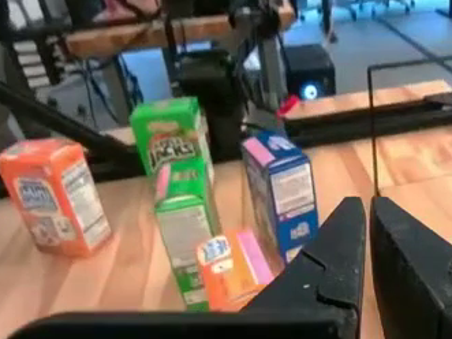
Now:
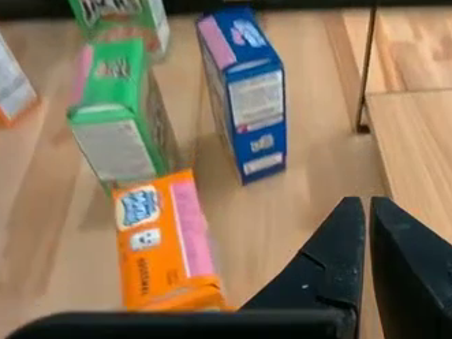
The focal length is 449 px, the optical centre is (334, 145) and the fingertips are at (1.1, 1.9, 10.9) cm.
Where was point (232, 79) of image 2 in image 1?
[273, 173]
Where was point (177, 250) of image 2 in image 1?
[246, 268]
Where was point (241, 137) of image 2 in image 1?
[282, 225]
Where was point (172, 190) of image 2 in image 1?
[239, 237]
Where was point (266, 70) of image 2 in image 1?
[298, 163]
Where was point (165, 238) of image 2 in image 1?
[237, 263]
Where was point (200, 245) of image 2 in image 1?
[263, 267]
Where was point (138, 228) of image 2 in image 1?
[216, 261]
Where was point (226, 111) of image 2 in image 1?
[269, 205]
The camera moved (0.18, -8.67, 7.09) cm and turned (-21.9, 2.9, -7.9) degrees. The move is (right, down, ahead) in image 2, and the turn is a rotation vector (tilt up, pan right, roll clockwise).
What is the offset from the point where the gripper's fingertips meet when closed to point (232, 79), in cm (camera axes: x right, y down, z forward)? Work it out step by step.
Match in image 1: (273, 173)
Lens distortion: small
With the camera's turn undone = (273, 173) rotated by (21.9, -2.9, 7.9) degrees = (254, -15)
Shift in y = -15 − 79 = -94 px
Pixels from centre = -15 − 145 = -160 px
Depth = (focal length × move down − pixels from centre × move ahead) / shift = (449 × (-8.67) − (-160) × 7.09) / (-94) = (-3892.83 − (-1134.4)) / (-94) = -2758.43 / (-94) = 29.3 cm
Right of the camera = (x − centre x) × depth / focal length = (232 − 334) × 29.3 / 449 = -6.7 cm
Down from the camera = (y − centre y) × depth / focal length = (79 − 145) × 29.3 / 449 = -4.3 cm
Offset = (right, down, depth) − fingertips = (-6.7, -4.3, 29.3) − (1.1, 1.9, 10.9) = (-7.8, -6.2, 18.4) cm
Between the fingers? no
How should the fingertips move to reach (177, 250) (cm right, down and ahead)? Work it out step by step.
Match in image 1: (246, 268)
Lens distortion: small
With the camera's turn undone = (246, 268) rotated by (21.9, -2.9, 7.9) degrees = (220, 79)
Shift in y = 79 − 250 = -171 px
Pixels from centre = 79 − 145 = -66 px
Depth = (focal length × move down − pixels from centre × move ahead) / shift = (449 × (-8.67) − (-66) × 7.09) / (-171) = (-3892.83 − (-467.94)) / (-171) = -3424.89 / (-171) = 20.0 cm
Right of the camera = (x − centre x) × depth / focal length = (177 − 334) × 20.0 / 449 = -7.0 cm
Down from the camera = (y − centre y) × depth / focal length = (250 − 145) × 20.0 / 449 = 4.7 cm
Offset = (right, down, depth) − fingertips = (-7.0, 4.7, 20.0) − (1.1, 1.9, 10.9) = (-8.1, 2.8, 9.1) cm
Between the fingers? no
